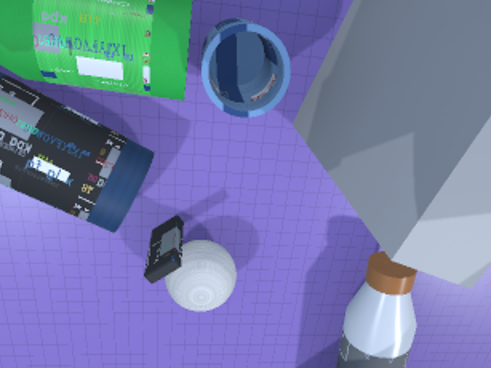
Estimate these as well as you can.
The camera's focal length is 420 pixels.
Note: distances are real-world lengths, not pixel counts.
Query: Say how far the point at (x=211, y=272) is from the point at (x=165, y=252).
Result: 2.9 centimeters
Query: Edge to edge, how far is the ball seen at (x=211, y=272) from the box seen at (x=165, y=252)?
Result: 0.5 centimeters
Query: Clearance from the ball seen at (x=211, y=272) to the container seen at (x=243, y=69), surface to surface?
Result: 8.4 centimeters
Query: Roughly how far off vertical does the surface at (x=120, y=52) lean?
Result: 85°
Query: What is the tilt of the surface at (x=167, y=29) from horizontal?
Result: 24°
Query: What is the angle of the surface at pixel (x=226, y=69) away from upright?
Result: 89°
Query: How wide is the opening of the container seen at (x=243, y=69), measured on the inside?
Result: 3.1 centimeters
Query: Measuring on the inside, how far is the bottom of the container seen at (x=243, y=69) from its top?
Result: 5.2 centimeters
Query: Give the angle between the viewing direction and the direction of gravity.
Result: 24°
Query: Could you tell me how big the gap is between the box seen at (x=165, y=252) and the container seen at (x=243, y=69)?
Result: 7.9 centimeters
